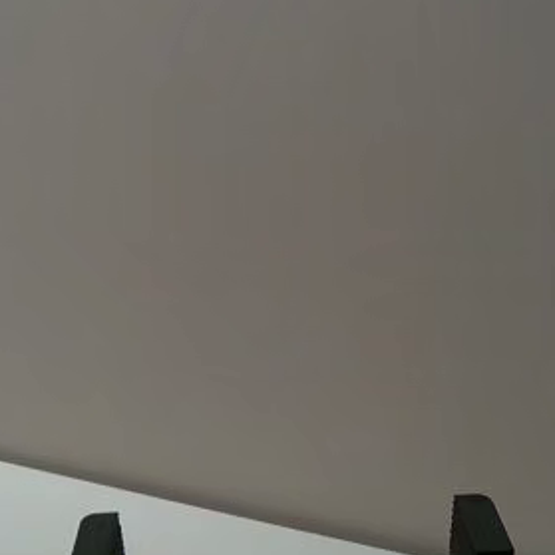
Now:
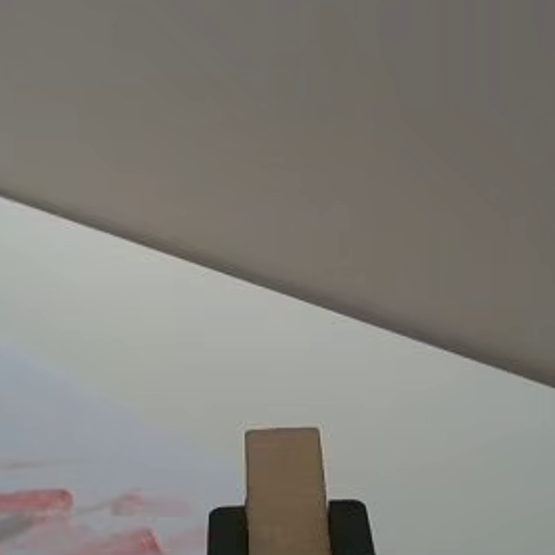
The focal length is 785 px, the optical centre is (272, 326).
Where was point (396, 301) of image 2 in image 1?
[202, 479]
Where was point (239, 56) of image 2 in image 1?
[40, 279]
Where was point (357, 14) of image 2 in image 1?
[140, 243]
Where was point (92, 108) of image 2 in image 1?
out of view
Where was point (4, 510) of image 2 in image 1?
out of view
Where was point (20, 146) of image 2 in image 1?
out of view
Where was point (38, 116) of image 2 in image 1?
out of view
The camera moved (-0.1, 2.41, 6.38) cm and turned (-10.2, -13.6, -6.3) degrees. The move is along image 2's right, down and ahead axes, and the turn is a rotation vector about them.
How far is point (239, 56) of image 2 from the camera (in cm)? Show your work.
In image 1: (40, 279)
Lens distortion: small
Corrected for the turn = (40, 279) rotated by (10.2, 13.6, 6.3) degrees = (243, 125)
Disparity in y = 125 - 56 = 69 px
Pixels from centre = 125 - 326 = -201 px
Depth = (focal length * move down - pixels from centre * move ahead) / disparity = (785 * 2.41 - (-201) * 6.38) / 69 = (1891.85 - (-1282.38)) / 69 = 3174.23 / 69 = 46.0 cm
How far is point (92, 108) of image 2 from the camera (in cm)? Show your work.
In image 1: out of view, so can't triangulate
Depth: about 53.2 cm
